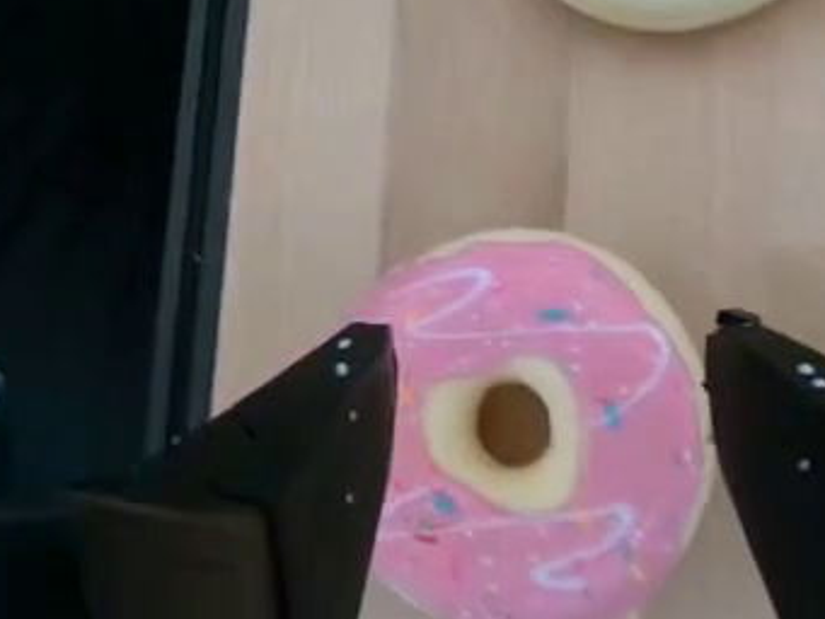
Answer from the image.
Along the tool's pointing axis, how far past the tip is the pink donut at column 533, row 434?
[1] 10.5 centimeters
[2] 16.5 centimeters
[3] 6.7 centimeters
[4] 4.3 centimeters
[4]

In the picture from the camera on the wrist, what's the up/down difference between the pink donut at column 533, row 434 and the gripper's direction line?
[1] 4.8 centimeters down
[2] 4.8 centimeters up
[1]

